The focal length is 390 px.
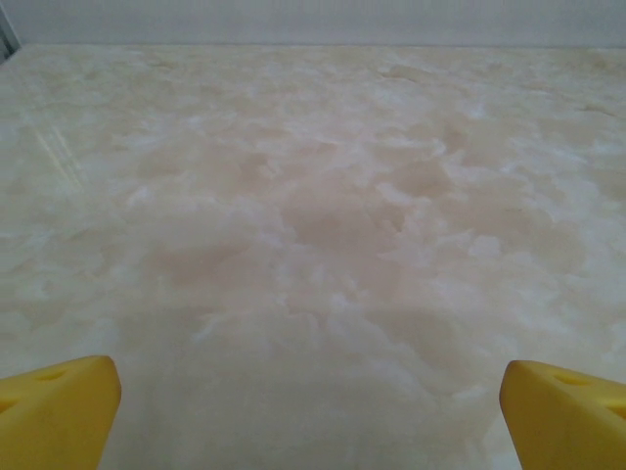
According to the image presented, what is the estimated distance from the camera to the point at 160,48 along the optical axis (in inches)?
14.68

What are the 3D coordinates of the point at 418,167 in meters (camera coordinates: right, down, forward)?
(0.074, -0.047, 0.256)

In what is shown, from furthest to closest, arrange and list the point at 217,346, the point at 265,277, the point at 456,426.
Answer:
1. the point at 265,277
2. the point at 217,346
3. the point at 456,426

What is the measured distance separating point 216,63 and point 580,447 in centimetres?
37.2

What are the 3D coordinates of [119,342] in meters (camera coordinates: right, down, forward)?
(-0.085, 0.047, 0.174)

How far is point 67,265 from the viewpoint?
20.1cm

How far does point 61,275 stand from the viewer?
0.197 metres

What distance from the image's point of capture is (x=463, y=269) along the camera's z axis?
0.202 meters

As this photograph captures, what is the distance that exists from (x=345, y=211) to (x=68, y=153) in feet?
0.644

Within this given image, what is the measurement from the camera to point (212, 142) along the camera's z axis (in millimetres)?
274

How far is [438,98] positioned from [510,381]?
0.902ft

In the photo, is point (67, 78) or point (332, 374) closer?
point (332, 374)

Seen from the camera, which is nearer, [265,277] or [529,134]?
[265,277]

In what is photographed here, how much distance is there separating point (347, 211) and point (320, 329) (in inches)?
3.12

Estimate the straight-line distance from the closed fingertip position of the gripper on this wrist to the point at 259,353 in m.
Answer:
0.082

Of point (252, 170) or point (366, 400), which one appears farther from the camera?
point (252, 170)

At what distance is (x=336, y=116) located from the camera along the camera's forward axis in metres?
0.297

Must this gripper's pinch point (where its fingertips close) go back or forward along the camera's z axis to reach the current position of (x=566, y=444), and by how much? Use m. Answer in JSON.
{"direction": "back", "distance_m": 0.021}

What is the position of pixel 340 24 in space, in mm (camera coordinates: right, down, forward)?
(36, -221, 397)

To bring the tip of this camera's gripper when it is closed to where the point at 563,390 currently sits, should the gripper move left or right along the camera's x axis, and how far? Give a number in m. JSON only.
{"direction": "right", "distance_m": 0.049}

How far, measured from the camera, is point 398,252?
210 mm

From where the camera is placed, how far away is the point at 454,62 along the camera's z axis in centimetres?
35.8

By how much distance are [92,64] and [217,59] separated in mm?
115

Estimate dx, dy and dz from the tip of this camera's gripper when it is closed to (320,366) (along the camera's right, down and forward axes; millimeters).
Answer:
(5, 22, 74)

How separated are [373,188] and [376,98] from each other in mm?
110

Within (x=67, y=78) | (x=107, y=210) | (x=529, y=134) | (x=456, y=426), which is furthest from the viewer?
(x=67, y=78)

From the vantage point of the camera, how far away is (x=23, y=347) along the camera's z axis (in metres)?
0.172
